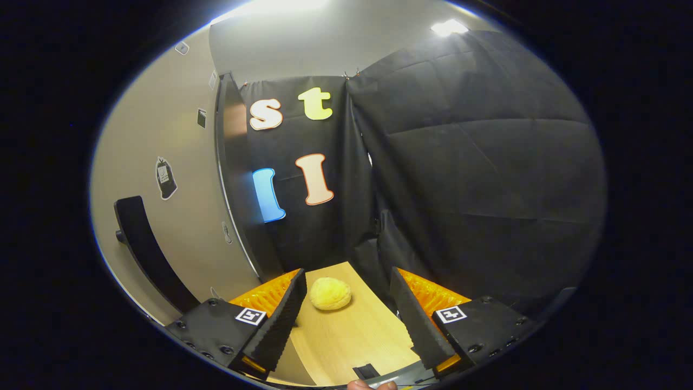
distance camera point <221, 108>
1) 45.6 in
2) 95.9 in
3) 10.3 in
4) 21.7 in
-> 3
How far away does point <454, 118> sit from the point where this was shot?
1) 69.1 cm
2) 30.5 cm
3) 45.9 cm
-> 3
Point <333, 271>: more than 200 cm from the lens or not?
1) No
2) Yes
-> 1
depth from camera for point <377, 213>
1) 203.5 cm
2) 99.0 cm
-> 2
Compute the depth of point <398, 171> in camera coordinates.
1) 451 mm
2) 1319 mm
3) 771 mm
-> 3
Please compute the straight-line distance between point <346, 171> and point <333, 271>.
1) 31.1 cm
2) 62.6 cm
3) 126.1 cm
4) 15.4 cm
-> 2
